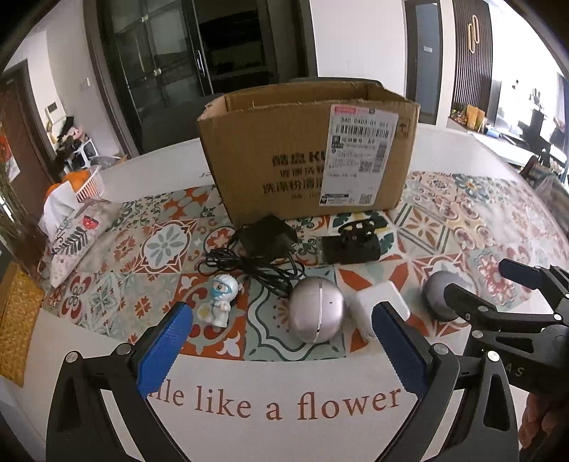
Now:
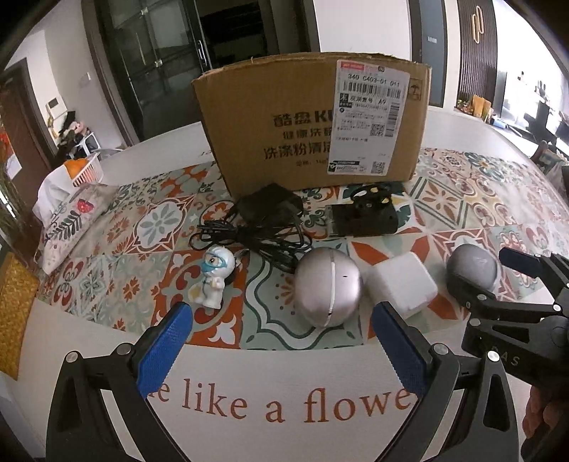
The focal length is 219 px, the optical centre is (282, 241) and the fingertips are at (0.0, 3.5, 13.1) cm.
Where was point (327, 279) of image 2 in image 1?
[316, 304]
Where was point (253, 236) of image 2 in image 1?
[253, 265]
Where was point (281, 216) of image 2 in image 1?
[278, 247]
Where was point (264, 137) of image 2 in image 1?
[263, 174]
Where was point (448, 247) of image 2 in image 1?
[426, 272]
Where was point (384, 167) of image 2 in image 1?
[371, 199]
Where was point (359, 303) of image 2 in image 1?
[342, 324]
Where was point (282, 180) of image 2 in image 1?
[279, 211]
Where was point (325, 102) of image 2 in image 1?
[318, 143]
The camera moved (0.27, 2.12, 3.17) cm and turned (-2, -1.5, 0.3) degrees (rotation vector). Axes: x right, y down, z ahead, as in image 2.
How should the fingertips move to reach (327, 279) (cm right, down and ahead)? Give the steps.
Match in image 1: (316, 304)
Lens distortion: too large to triangulate
Depth ≈ 14.7 cm
Right of the camera = (x - centre x) × depth / focal length = (327 - 282) × 14.7 / 219 = 3.0 cm
Down from the camera = (y - centre y) × depth / focal length = (279 - 241) × 14.7 / 219 = 2.6 cm
From the fingertips = (right, down, depth) - fingertips = (3.0, 2.6, 14.7) - (0.0, 3.5, 13.1) = (3.0, -0.9, 1.6) cm
Would the fingertips close on that exact spot? no
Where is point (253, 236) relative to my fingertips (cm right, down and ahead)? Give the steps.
Match in image 1: (253, 265)
Lens distortion: small
With the camera's turn undone = (253, 265) rotated by (2, 1.5, -0.3) degrees = (259, 257)
Disparity in y = 257 - 236 = 21 px
Pixels from centre = 257 - 241 = 16 px
Depth = (focal length × move down - pixels from centre × move ahead) / disparity = (219 × 2.12 - 16 × 3.17) / 21 = (464.28 - 50.72) / 21 = 413.56 / 21 = 19.7 cm
Right of the camera = (x - centre x) × depth / focal length = (253 - 282) × 19.7 / 219 = -2.6 cm
Down from the camera = (y - centre y) × depth / focal length = (236 - 241) × 19.7 / 219 = -0.4 cm
From the fingertips = (right, down, depth) - fingertips = (-2.6, -0.4, 19.7) - (0.0, 3.5, 13.1) = (-2.6, -3.9, 6.6) cm
Would the fingertips close on that exact spot? no
